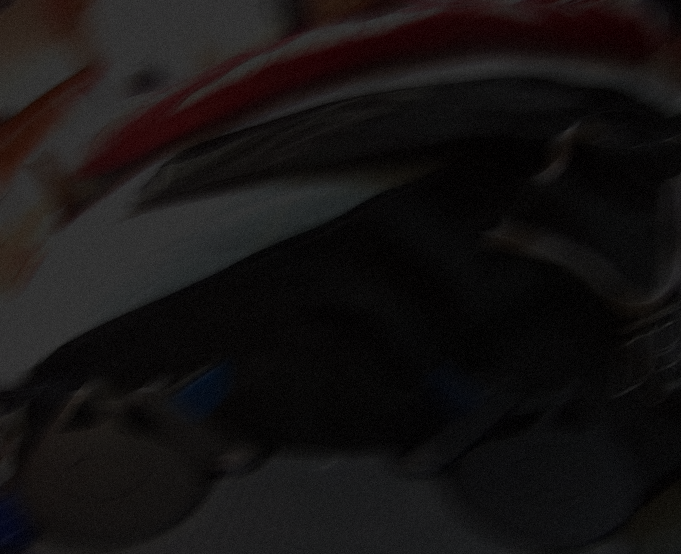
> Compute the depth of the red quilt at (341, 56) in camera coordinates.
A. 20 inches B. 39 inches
A
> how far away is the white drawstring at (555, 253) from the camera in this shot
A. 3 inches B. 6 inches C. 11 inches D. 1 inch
B
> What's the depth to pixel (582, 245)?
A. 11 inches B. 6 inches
B
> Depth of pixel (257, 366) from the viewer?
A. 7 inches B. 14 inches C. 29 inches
A
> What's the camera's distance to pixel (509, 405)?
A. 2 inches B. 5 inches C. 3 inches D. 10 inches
C
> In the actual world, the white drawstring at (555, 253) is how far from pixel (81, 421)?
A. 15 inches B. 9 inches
B
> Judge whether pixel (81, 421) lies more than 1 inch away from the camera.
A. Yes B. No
A
